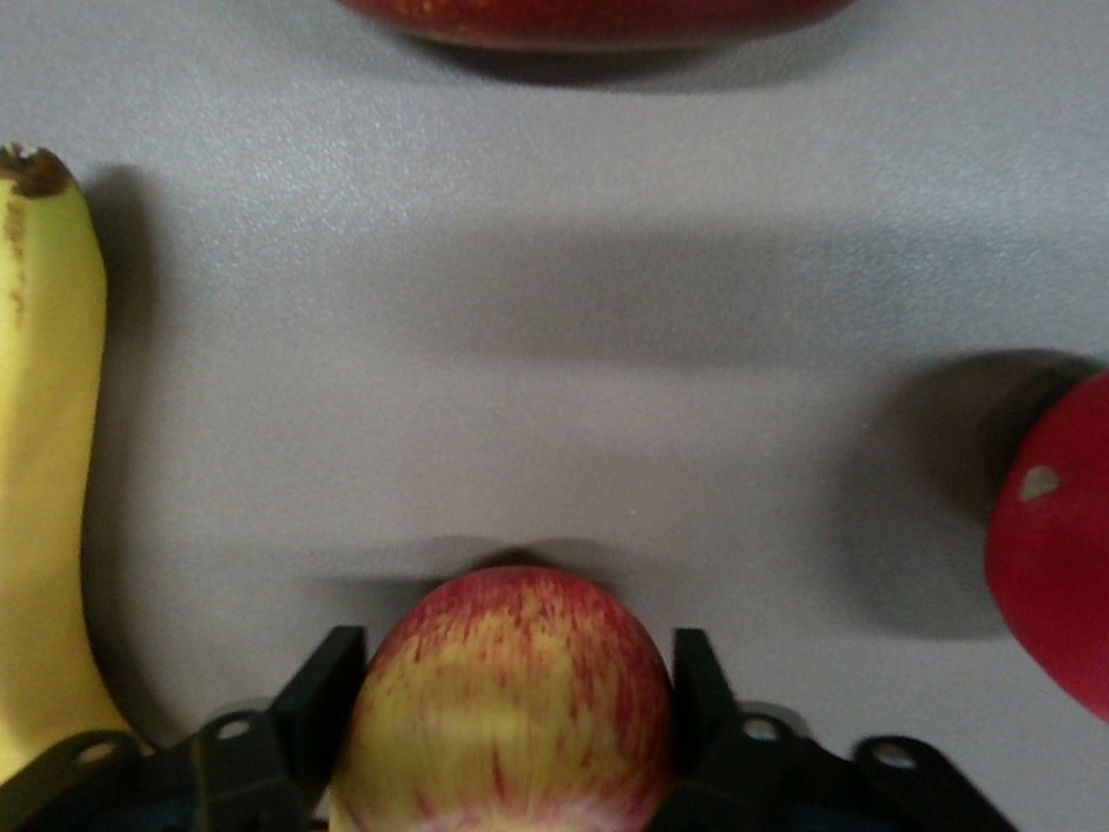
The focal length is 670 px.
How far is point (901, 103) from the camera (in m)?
0.14
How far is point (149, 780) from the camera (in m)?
0.10
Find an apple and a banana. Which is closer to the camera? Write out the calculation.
Apple: at (501, 702), depth ≈ 11.4 cm
Banana: at (42, 451), depth ≈ 13.6 cm
Compare the depths: 11.4 < 13.6
Closer to the camera: apple
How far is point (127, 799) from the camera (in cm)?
10.0
